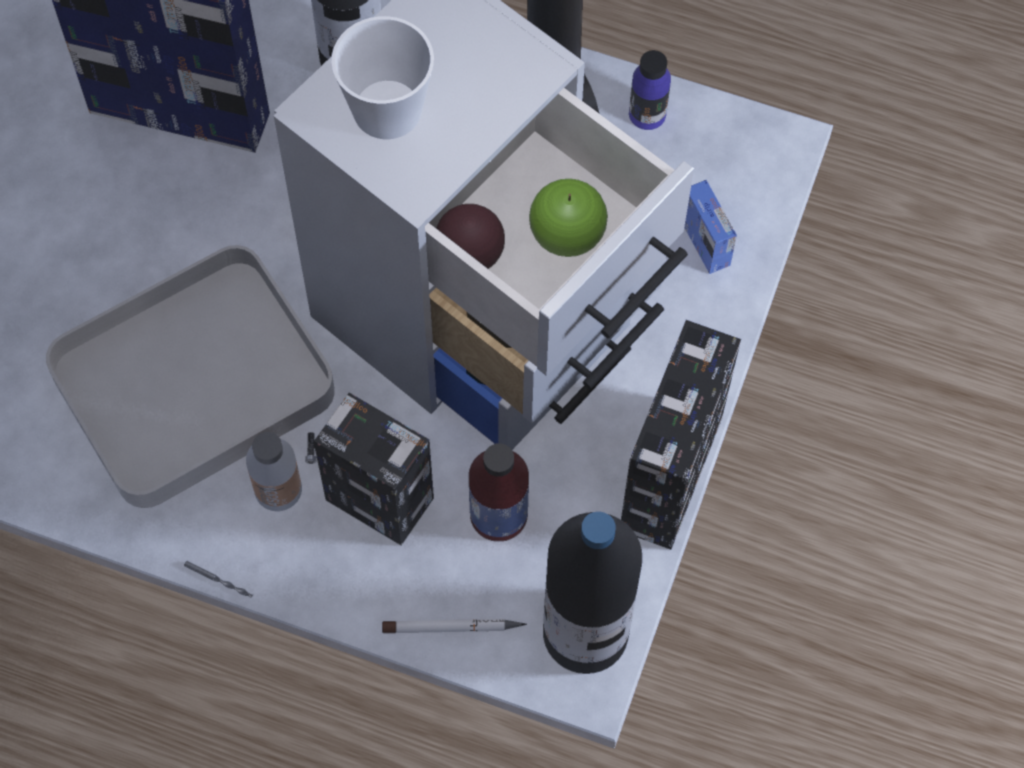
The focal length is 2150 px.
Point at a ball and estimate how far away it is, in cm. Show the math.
Position in the image: (474, 232)
Opposite edges: (450, 209), (502, 250)
Size in the image = sqrt((502 - 450)^2 + (250 - 209)^2) = 66 px
Actual size ≈ 6.1 cm
Depth = focal length * actual size / size in the image = 2150 * 6.1 / 66 = 198.7 cm
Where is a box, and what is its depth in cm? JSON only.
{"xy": [678, 433], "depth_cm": 206.6}
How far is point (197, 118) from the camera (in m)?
2.383
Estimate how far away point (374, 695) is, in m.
2.797
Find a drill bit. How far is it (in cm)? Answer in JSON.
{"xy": [215, 578], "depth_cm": 221.2}
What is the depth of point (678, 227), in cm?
203.8
